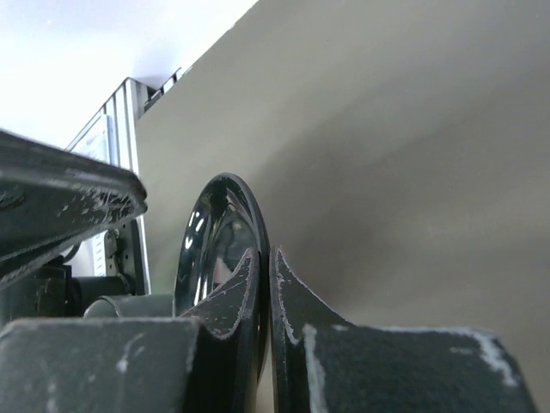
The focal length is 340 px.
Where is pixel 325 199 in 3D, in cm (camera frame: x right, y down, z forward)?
(3.7, -0.8, 25.1)

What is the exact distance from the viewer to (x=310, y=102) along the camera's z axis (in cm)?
27.0

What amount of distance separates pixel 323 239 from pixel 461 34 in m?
0.157

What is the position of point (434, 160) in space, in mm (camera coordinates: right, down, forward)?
(98, -30, 205)

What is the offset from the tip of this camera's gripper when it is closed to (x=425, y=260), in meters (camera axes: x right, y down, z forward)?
(0.094, 0.010, 0.052)

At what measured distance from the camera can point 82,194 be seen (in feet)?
0.351

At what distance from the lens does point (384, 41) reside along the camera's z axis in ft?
0.772

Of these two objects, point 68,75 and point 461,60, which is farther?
point 68,75

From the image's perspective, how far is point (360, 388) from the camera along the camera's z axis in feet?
0.099

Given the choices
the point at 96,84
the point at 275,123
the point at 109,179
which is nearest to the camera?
the point at 109,179

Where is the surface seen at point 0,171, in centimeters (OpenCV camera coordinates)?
(-7.8, -1.1, 9.5)

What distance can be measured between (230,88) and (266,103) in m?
0.057

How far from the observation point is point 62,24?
1.272 ft

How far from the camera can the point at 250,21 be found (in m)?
0.330

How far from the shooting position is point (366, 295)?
222 millimetres

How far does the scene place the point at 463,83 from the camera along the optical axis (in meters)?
0.199

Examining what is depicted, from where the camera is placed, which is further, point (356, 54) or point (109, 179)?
point (356, 54)

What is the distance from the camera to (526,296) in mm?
169

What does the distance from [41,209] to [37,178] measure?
11mm

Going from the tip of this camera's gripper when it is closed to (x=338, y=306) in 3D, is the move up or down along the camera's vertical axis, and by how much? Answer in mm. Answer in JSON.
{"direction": "down", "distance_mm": 48}

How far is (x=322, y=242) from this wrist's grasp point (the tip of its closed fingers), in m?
0.107

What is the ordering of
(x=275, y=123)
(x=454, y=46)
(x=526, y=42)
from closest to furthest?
(x=526, y=42) < (x=454, y=46) < (x=275, y=123)

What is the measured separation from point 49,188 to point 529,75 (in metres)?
0.229

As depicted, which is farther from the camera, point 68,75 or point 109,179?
point 68,75

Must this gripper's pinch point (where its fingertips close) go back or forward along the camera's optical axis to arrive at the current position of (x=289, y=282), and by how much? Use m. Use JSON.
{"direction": "back", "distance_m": 0.047}

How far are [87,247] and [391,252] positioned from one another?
453mm

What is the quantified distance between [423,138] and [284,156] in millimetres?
111
